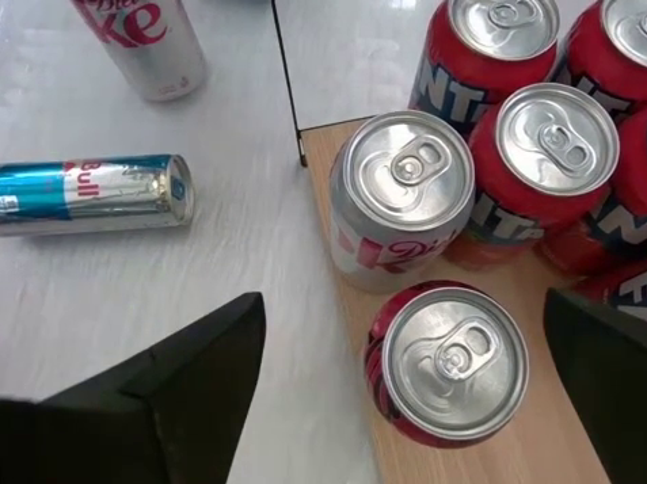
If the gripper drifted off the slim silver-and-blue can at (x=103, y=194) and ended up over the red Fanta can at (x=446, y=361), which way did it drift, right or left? right
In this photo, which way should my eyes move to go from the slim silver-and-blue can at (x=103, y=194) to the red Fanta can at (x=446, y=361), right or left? right
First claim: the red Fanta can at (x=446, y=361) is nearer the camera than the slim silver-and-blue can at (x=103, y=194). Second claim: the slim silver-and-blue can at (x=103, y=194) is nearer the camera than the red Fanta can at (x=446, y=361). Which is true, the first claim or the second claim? the first claim
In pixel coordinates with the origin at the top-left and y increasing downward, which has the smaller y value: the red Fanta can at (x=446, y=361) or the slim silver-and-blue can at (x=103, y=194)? the slim silver-and-blue can
